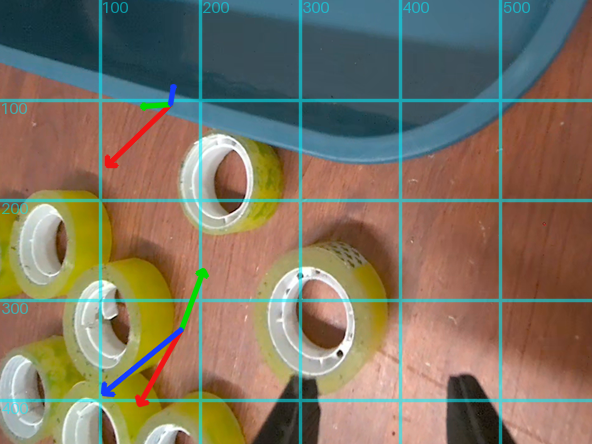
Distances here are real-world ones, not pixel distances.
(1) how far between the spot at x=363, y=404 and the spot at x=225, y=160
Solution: 110 mm.
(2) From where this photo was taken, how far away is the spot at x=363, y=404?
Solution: 169 mm.
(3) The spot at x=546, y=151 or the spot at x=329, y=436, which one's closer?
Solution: The spot at x=546, y=151.
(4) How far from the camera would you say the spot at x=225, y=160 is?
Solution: 196 mm.
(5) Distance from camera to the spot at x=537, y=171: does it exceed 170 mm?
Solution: No.
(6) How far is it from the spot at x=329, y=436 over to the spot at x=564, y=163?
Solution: 131 mm.
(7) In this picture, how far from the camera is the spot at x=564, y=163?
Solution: 124 mm.
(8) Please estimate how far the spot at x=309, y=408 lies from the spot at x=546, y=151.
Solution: 103 mm.
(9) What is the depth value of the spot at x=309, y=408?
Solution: 96 mm.
